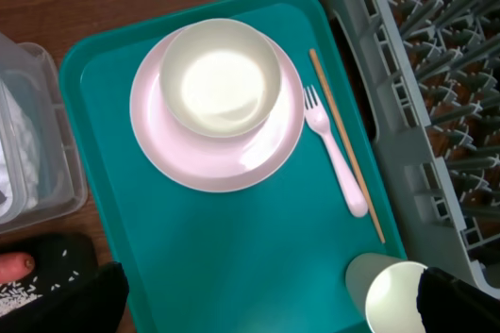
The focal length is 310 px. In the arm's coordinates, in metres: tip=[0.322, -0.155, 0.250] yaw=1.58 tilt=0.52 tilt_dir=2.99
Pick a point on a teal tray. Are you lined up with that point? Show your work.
Teal tray: at (236, 258)
Going straight down, the gripper lands at: (250, 213)
Error right in the picture ~ -0.015 m
Error up in the picture ~ -0.050 m
Picture right, in the arm's axes = (cos(yaw), sin(yaw)) = (cos(1.58), sin(1.58)) = (-0.009, 1.000)
Picture up, in the arm's axes = (-sin(yaw), cos(yaw)) = (-1.000, -0.009)
Move = error right * picture right + error up * picture up = -0.015 * (-0.009, 1.000) + (-0.050) * (-1.000, -0.009) = (0.050, -0.015) m
Target = tip + move = (0.322, -0.155) + (0.050, -0.015) = (0.372, -0.170) m
Length of the move = sqrt(0.050**2 + (-0.015)**2) = 0.052 m
Lined up (within 0.02 m)? 0.052 >= 0.02, so no
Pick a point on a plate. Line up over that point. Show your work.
Plate: at (212, 164)
Going straight down, the gripper lands at: (250, 213)
Error right in the picture ~ -0.043 m
Error up in the picture ~ 0.054 m
Picture right, in the arm's axes = (cos(yaw), sin(yaw)) = (cos(1.58), sin(1.58)) = (-0.009, 1.000)
Picture up, in the arm's axes = (-sin(yaw), cos(yaw)) = (-1.000, -0.009)
Move = error right * picture right + error up * picture up = -0.043 * (-0.009, 1.000) + 0.054 * (-1.000, -0.009) = (-0.054, -0.043) m
Target = tip + move = (0.322, -0.155) + (-0.054, -0.043) = (0.268, -0.198) m
Length of the move = sqrt((-0.054)**2 + (-0.043)**2) = 0.069 m
Lined up before moving (within 0.02 m)? 0.069 >= 0.02, so no
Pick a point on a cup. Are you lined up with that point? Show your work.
Cup: at (382, 276)
Going straight down, the gripper lands at: (250, 213)
Error right in the picture ~ 0.117 m
Error up in the picture ~ -0.049 m
Picture right, in the arm's axes = (cos(yaw), sin(yaw)) = (cos(1.58), sin(1.58)) = (-0.009, 1.000)
Picture up, in the arm's axes = (-sin(yaw), cos(yaw)) = (-1.000, -0.009)
Move = error right * picture right + error up * picture up = 0.117 * (-0.009, 1.000) + (-0.049) * (-1.000, -0.009) = (0.048, 0.117) m
Target = tip + move = (0.322, -0.155) + (0.048, 0.117) = (0.370, -0.038) m
Length of the move = sqrt(0.048**2 + 0.117**2) = 0.126 m
Lined up (within 0.02 m)? 0.126 >= 0.02, so no
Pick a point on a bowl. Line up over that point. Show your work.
Bowl: at (221, 66)
Going straight down, the gripper lands at: (250, 213)
Error right in the picture ~ -0.036 m
Error up in the picture ~ 0.164 m
Picture right, in the arm's axes = (cos(yaw), sin(yaw)) = (cos(1.58), sin(1.58)) = (-0.009, 1.000)
Picture up, in the arm's axes = (-sin(yaw), cos(yaw)) = (-1.000, -0.009)
Move = error right * picture right + error up * picture up = -0.036 * (-0.009, 1.000) + 0.164 * (-1.000, -0.009) = (-0.164, -0.037) m
Target = tip + move = (0.322, -0.155) + (-0.164, -0.037) = (0.158, -0.192) m
Length of the move = sqrt((-0.164)**2 + (-0.037)**2) = 0.168 m
Lined up before moving (within 0.02 m)? 0.168 >= 0.02, so no
